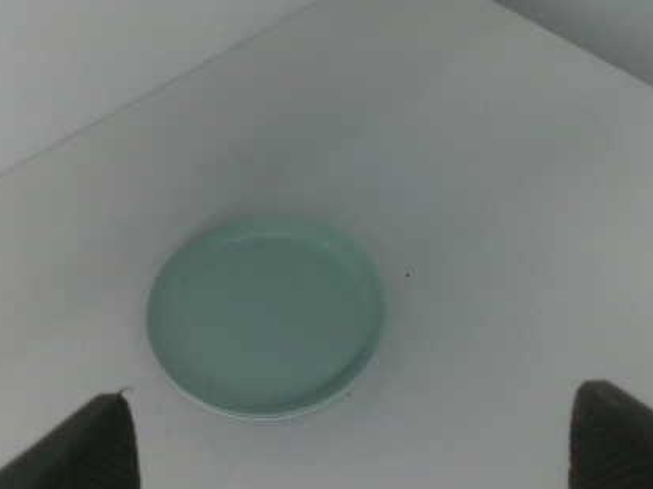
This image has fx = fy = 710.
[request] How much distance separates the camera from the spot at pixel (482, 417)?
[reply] roughly 52.1 cm
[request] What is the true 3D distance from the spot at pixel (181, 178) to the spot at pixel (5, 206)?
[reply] roughly 15.8 cm
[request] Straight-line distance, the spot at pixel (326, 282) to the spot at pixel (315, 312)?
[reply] roughly 3.0 cm
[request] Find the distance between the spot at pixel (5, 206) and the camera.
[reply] roughly 65.0 cm
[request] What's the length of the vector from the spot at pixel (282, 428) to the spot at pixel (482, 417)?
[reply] roughly 14.7 cm
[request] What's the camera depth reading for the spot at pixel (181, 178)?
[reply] roughly 66.7 cm
